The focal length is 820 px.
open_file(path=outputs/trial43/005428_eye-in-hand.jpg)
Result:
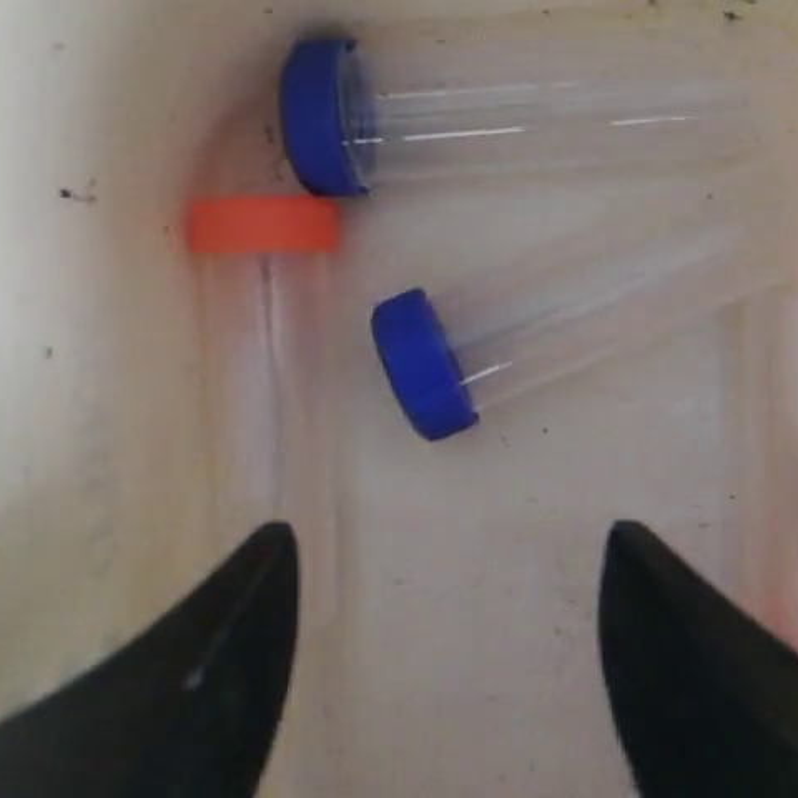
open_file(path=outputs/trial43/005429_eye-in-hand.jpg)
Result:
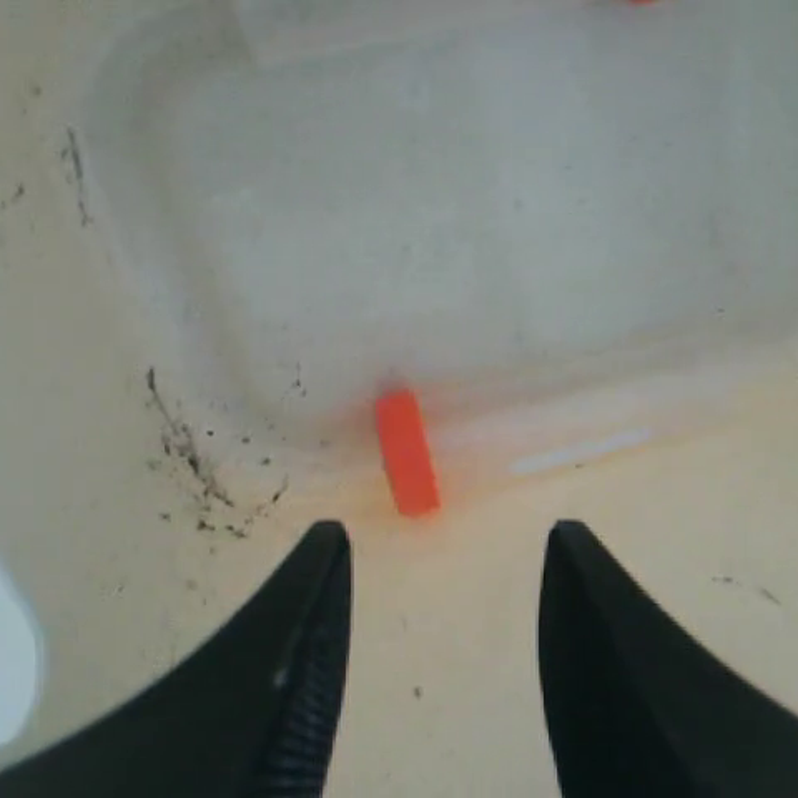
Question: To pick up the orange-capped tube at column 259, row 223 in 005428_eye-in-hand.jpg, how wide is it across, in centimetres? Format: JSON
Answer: {"estimate_cm": 1.4}

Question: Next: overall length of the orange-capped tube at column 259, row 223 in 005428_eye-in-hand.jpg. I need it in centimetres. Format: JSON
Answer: {"estimate_cm": 3.6}

